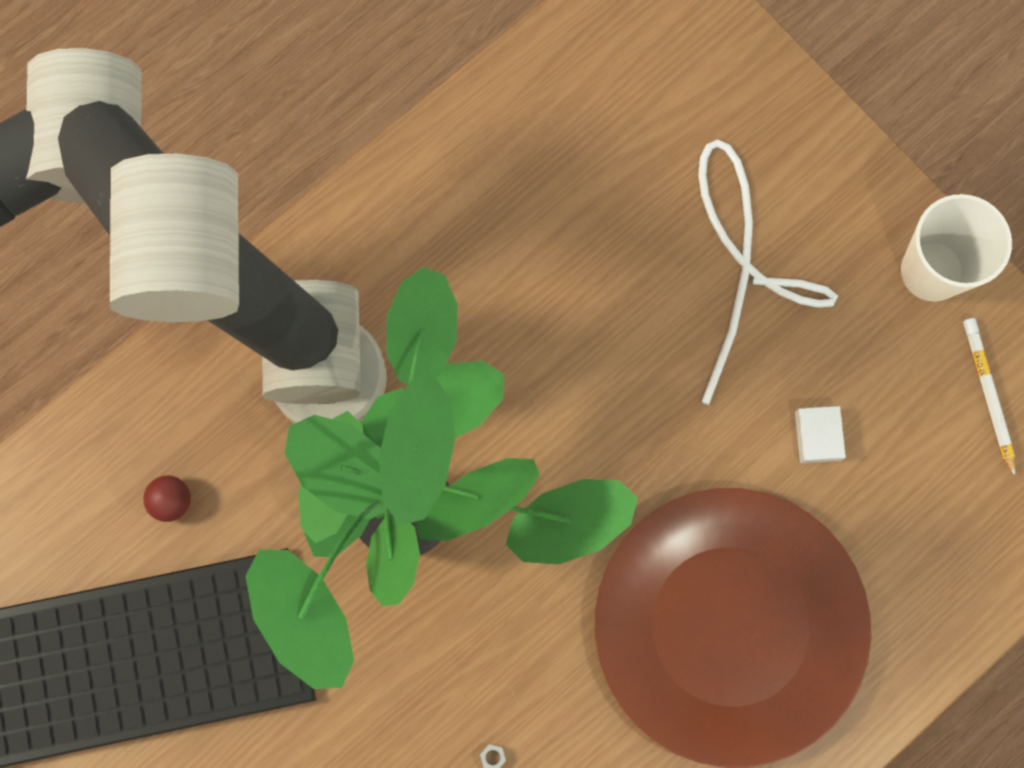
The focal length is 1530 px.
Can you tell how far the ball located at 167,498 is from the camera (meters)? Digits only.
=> 1.28
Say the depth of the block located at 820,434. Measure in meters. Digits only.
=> 1.32
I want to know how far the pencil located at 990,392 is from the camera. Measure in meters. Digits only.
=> 1.33
